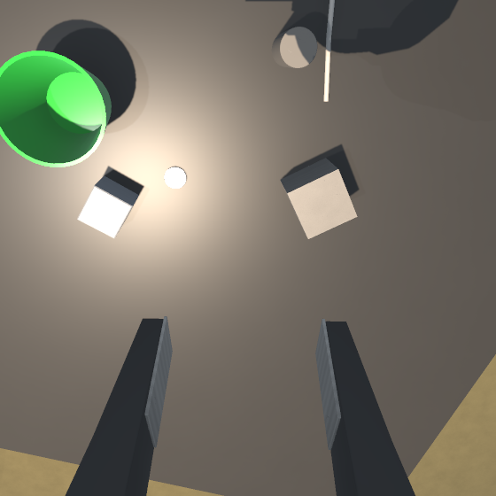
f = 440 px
### Please tell me the depth of the block at pixel <319, 197> as seen from the camera.
Approximately 40.2 cm

### How far is the cup at pixel <51, 109> from where the fingertips are?
Approximately 36.9 cm

### Q: how far are the fingertips from the cube at pixel <107, 206>?
Approximately 32.2 cm

### What lateral offset separates point <370, 197> from the gripper's fingertips?
12.8 cm to the right

### How far do I need to slide sideways to line up with the block at pixel <319, 197>?
6.5 cm to the right

### Give the depth of the cylinder at pixel <295, 48> relative to the camera.
Approximately 34.4 cm

### Give the horizontal offset in the image from the fingertips to the coin at pixel <175, 177>.
7.3 cm to the left

### To center the gripper on the cylinder at pixel <295, 48>, go left or right?
Right

